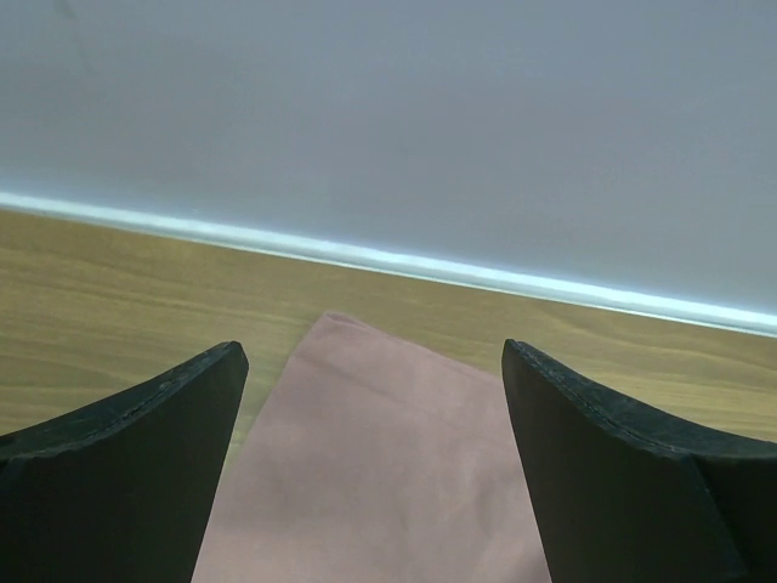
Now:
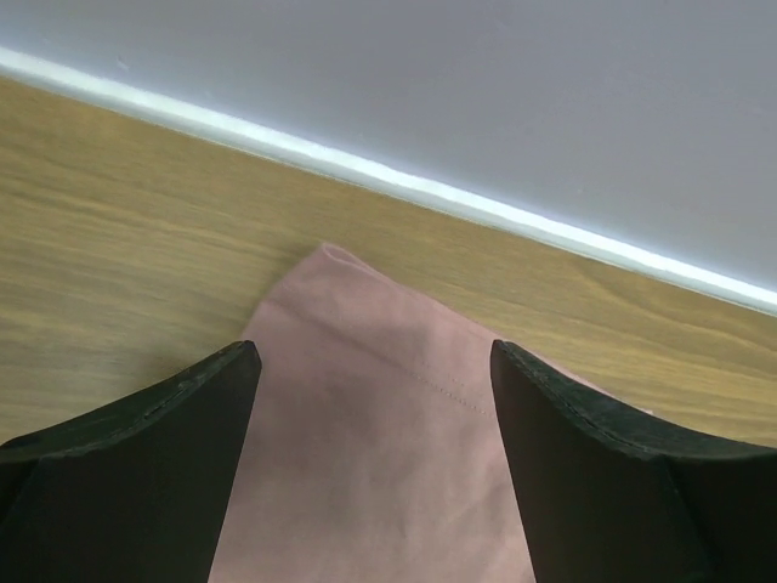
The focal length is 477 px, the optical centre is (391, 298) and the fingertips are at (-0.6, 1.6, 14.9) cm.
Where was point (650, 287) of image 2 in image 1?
[614, 318]
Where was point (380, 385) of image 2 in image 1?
[380, 412]
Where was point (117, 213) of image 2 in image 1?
[194, 305]
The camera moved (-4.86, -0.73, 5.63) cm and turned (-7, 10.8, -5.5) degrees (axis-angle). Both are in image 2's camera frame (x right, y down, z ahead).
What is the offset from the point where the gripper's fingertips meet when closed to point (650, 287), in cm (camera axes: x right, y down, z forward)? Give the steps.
In image 1: (614, 318)
Lens distortion: small
Corrected for the turn = (614, 318) rotated by (7, -10.8, 5.5) degrees = (512, 276)
Parallax in x = 512 − 650 = -138 px
Pixels from centre = 512 − 391 = 121 px
Depth = (focal length × move right − pixels from centre × move ahead) / parallax = (477 × (-4.86) − 121 × 5.63) / (-138) = (-2318.22 − 681.23) / (-138) = -2999.45 / (-138) = 21.7 cm
Right of the camera = (x − centre x) × depth / focal length = (650 − 391) × 21.7 / 477 = 11.8 cm
Down from the camera = (y − centre y) × depth / focal length = (287 − 298) × 21.7 / 477 = -0.5 cm
From the fingertips = (right, down, depth) − fingertips = (11.8, -0.5, 21.7) − (-0.6, 1.6, 14.9) = (12.4, -2.1, 6.8) cm
If I closed now, would that point be between the fingertips? no
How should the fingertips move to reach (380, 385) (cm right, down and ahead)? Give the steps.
In image 1: (380, 412)
Lens distortion: small
Corrected for the turn = (380, 412) rotated by (7, -10.8, 5.5) degrees = (282, 348)
Parallax in x = 282 − 380 = -98 px
Pixels from centre = 282 − 391 = -109 px
Depth = (focal length × move right − pixels from centre × move ahead) / parallax = (477 × (-4.86) − (-109) × 5.63) / (-98) = (-2318.22 − (-613.67)) / (-98) = -1704.55 / (-98) = 17.4 cm
Right of the camera = (x − centre x) × depth / focal length = (380 − 391) × 17.4 / 477 = -0.4 cm
Down from the camera = (y − centre y) × depth / focal length = (385 − 298) × 17.4 / 477 = 3.2 cm
From the fingertips = (right, down, depth) − fingertips = (-0.4, 3.2, 17.4) − (-0.6, 1.6, 14.9) = (0.2, 1.6, 2.5) cm
If I closed now, would that point be between the fingertips? no
